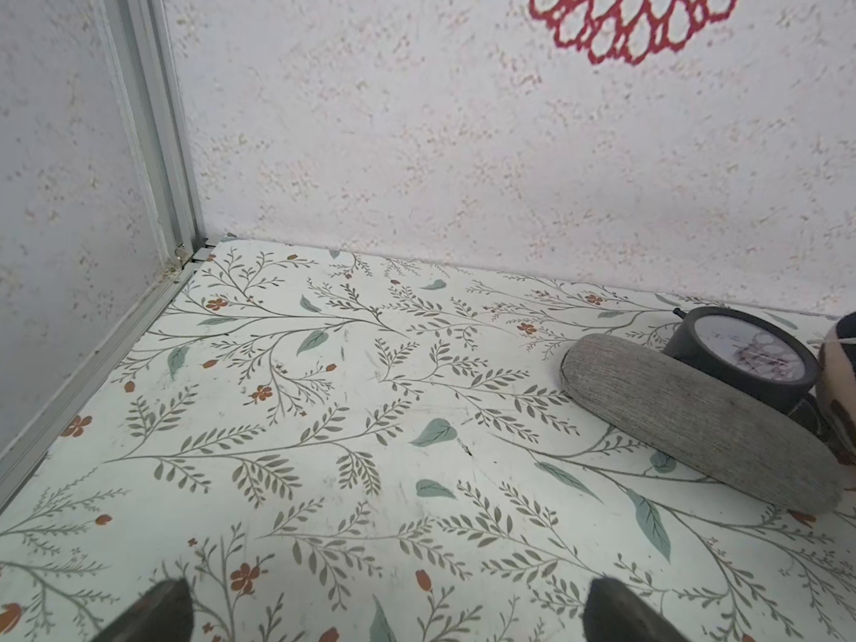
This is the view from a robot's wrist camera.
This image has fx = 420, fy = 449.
Input: Would you need to slide right to line up with the black alarm clock at pixel (735, 346)?
Output: Yes
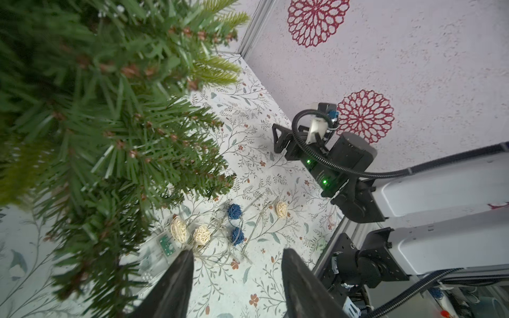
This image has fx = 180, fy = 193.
Input: Would you need to slide right to line up with the blue ball at pixel (234, 209)?
Output: No
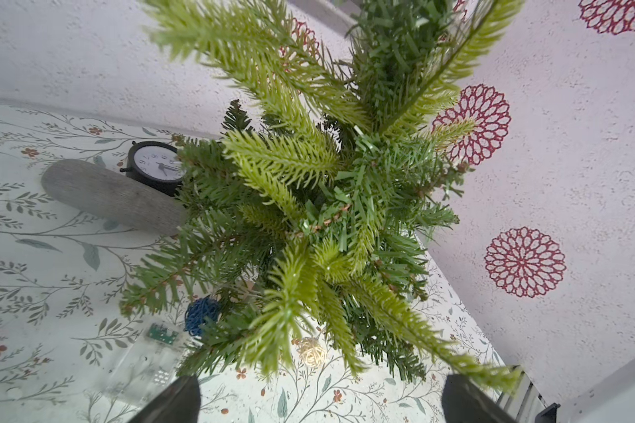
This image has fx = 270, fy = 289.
Input: Would you need to slide right to line up with the black alarm clock at pixel (153, 166)?
Output: No
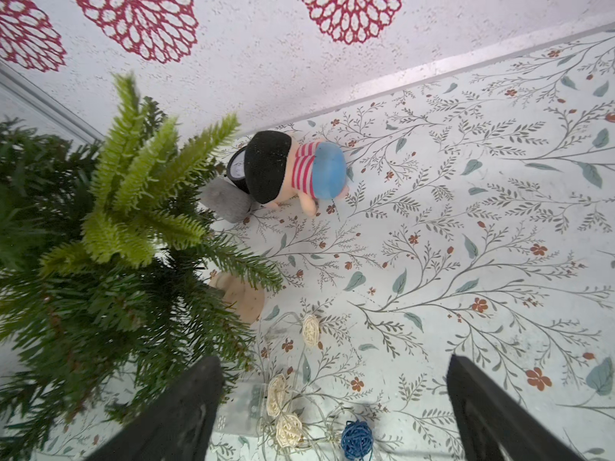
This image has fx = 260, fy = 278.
Input: Would you need to slide right to line up with the plush doll at pixel (288, 170)?
Output: No
